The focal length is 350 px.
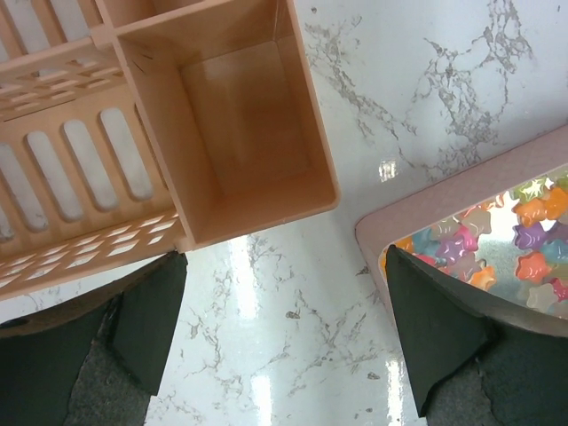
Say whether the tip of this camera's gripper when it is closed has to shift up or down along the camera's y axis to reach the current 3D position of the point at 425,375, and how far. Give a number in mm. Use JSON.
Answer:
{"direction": "down", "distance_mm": 31}

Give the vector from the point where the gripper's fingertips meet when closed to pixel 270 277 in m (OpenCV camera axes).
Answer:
(-0.012, 0.026, 0.095)

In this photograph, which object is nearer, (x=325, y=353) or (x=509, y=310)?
(x=509, y=310)

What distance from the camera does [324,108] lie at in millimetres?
215

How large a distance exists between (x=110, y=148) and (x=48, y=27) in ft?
0.236

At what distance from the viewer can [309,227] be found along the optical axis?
0.235 meters

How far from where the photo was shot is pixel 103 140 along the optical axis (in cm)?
21.1

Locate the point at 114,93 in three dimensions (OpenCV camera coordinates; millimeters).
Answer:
(-103, -71, 203)

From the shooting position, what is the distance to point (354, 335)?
261mm

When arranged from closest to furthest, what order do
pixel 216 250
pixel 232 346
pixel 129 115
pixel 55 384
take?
pixel 55 384 → pixel 129 115 → pixel 216 250 → pixel 232 346

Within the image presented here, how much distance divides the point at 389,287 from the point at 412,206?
0.286 ft

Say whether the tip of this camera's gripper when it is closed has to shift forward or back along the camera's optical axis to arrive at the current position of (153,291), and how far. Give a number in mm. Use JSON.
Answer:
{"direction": "back", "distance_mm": 37}

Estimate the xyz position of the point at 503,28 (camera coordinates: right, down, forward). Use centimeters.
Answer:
(12.9, -11.1, 20.7)

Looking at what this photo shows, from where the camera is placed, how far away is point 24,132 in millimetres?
207

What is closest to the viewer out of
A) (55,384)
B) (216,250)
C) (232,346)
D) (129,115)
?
(55,384)

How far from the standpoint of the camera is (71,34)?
7.72 inches

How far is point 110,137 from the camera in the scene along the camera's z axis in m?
0.212

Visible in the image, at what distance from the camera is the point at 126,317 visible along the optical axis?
94mm

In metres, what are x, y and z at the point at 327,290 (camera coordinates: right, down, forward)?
(0.028, 0.055, 0.250)

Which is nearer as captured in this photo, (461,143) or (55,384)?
(55,384)

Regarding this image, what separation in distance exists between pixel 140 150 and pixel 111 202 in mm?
40

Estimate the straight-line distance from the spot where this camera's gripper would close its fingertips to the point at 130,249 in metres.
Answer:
0.071

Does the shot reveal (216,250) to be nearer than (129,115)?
No

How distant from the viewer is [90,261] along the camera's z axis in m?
0.160

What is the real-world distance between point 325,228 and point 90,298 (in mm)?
164

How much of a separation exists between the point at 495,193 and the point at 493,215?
51 millimetres

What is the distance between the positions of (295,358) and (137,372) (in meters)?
0.182
